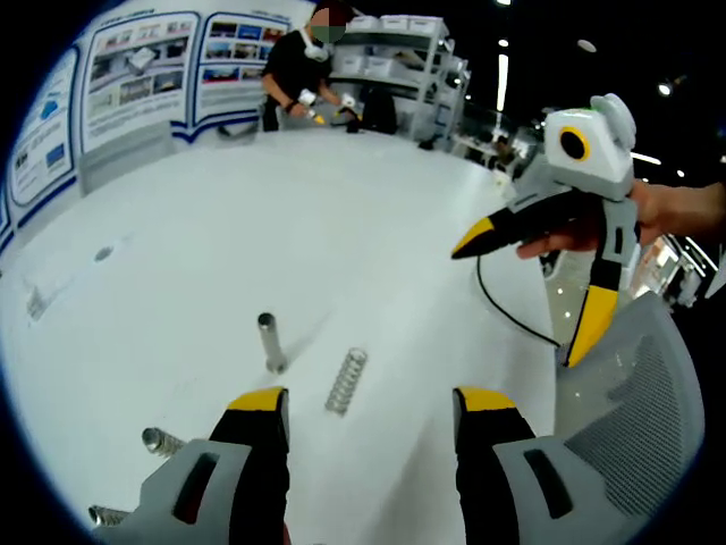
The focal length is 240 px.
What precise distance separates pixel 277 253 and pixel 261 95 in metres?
2.425

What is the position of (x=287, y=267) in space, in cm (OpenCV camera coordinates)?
(-8.7, -1.2, 25.2)

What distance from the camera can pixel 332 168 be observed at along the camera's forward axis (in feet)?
1.817

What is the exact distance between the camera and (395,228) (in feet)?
1.185

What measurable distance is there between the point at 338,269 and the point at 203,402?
0.191 meters

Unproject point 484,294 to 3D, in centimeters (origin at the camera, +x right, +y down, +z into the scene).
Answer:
(14.9, 2.1, 27.9)

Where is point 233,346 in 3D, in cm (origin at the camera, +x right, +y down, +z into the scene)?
(-10.9, 5.6, 16.9)

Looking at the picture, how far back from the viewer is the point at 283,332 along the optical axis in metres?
0.191

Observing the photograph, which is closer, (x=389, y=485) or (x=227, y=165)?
(x=389, y=485)

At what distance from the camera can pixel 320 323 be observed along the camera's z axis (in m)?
0.207

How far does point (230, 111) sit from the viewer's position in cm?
152.8

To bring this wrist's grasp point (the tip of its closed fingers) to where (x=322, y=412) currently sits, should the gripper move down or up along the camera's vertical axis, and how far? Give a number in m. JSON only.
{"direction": "down", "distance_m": 0.035}

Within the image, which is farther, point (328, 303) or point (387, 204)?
point (387, 204)

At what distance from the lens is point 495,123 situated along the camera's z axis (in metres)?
3.757

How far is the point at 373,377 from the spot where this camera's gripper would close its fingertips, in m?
0.063

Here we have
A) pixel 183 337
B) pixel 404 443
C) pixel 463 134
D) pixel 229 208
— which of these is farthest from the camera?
pixel 463 134

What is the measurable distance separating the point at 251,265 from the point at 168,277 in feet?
0.341

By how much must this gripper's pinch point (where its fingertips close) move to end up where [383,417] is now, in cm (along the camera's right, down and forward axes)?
(0.8, 4.1, 3.6)

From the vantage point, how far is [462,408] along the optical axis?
82 millimetres

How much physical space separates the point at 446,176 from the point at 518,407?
0.740 metres

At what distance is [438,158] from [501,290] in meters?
0.957

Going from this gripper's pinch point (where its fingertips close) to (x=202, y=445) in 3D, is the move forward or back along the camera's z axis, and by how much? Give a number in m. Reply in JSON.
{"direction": "back", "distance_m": 0.071}

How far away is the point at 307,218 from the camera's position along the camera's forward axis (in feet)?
1.115

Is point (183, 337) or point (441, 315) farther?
point (441, 315)

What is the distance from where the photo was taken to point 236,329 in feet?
0.594

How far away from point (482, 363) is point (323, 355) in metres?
0.146

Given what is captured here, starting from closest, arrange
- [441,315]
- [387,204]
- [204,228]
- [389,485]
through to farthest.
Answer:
1. [389,485]
2. [441,315]
3. [204,228]
4. [387,204]
